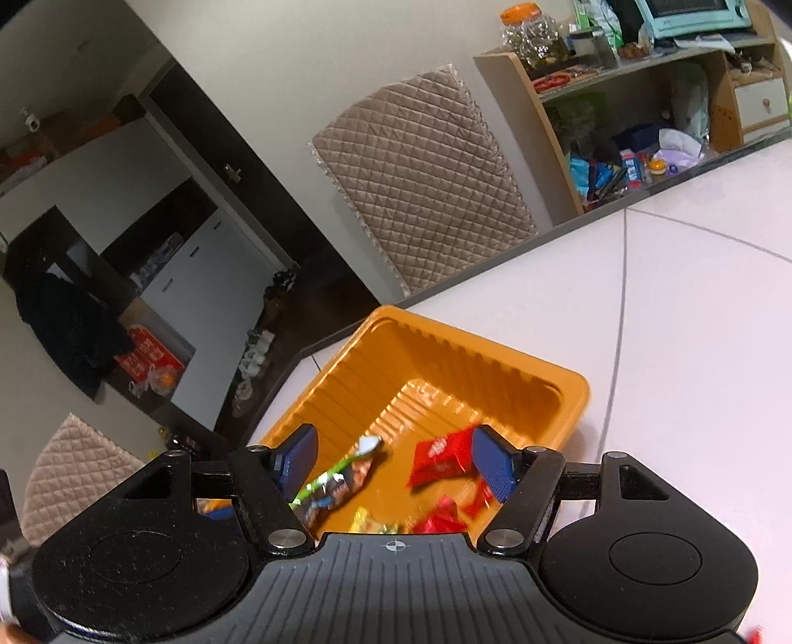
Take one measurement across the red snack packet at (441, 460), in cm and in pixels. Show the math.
Real size ≈ 3.0 cm
Edges: (436, 438), (446, 478)
Size in the image = √((446 − 436)² + (478 − 438)²) = 41 px
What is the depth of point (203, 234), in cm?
236.7
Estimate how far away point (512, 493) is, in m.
0.073
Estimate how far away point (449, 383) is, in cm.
30.5
